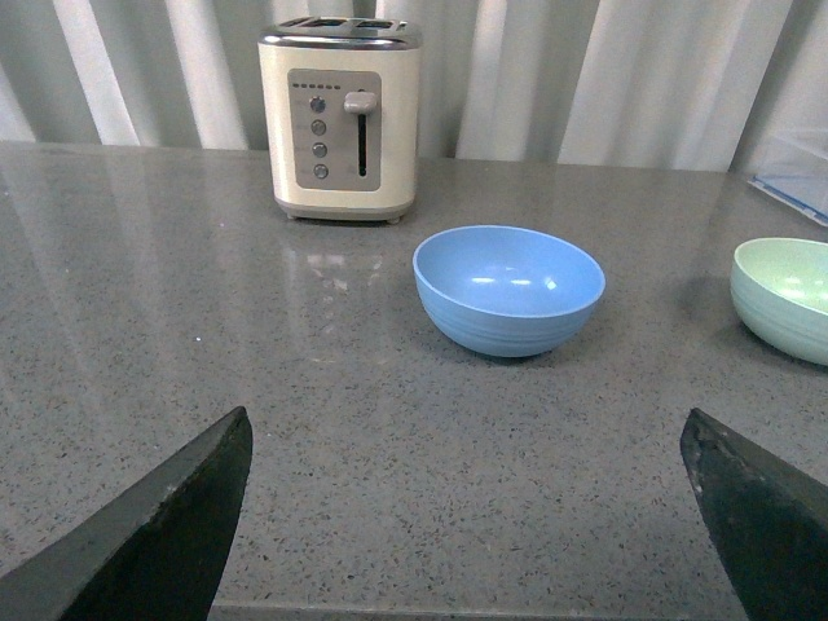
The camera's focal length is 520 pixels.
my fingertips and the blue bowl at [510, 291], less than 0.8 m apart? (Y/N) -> Y
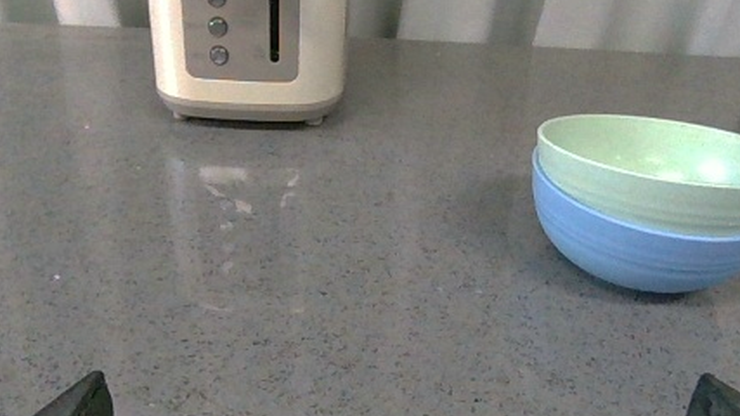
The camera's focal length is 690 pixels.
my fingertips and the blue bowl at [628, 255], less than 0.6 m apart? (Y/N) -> Y
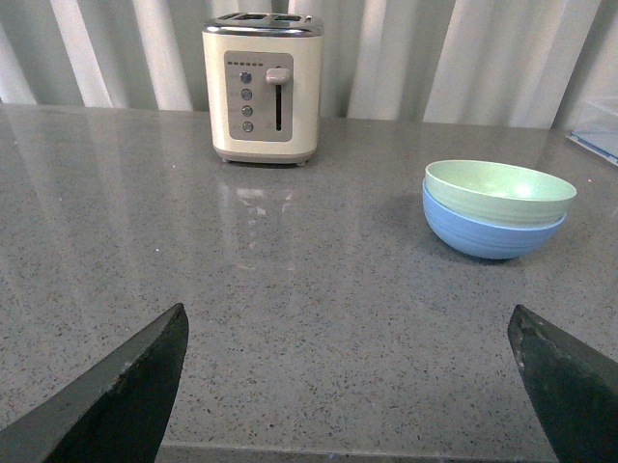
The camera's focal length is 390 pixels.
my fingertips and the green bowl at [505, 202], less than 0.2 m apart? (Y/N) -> N
